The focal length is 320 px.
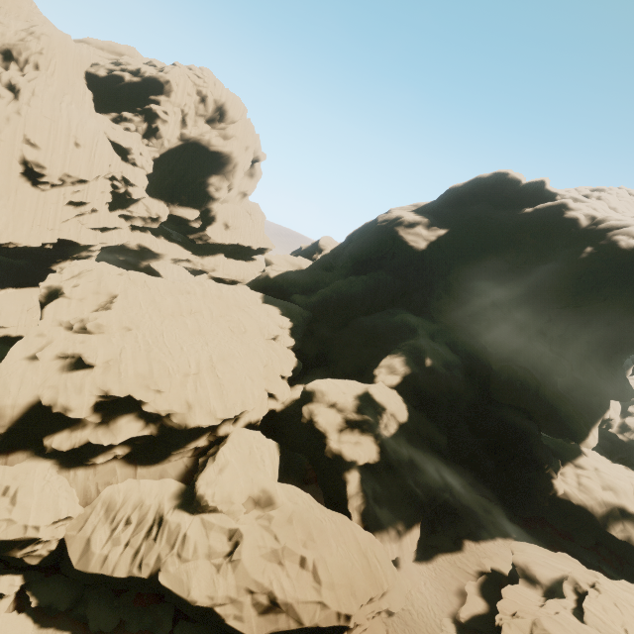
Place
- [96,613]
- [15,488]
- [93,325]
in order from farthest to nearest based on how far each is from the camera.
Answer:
[93,325]
[15,488]
[96,613]

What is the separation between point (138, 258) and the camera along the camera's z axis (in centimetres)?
7544

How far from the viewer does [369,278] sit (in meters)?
44.6

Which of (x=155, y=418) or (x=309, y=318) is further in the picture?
(x=309, y=318)

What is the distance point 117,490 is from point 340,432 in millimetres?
16394

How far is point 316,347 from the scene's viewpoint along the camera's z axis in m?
41.1

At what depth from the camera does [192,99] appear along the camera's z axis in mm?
64625

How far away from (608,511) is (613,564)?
4.39 m

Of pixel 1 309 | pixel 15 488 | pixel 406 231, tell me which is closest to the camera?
pixel 15 488

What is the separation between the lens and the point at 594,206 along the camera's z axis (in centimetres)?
4075

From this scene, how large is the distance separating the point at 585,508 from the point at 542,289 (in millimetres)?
22087

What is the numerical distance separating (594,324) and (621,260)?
7.17m

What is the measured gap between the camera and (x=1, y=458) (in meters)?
21.5

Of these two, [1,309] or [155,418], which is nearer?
[155,418]

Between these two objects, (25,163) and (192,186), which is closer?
(25,163)

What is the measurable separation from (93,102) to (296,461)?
2824 inches

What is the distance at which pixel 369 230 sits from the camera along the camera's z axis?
5094 centimetres

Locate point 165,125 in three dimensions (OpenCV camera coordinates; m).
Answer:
(-29.84, -37.87, 62.62)

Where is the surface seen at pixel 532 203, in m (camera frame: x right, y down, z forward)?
(30.61, -16.11, 45.03)

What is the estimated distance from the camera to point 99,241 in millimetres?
57938

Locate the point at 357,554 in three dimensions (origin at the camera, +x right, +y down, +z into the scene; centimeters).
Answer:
(264, 1561, 2086)

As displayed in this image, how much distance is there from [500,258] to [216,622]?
1817 inches

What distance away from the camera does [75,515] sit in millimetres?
20453
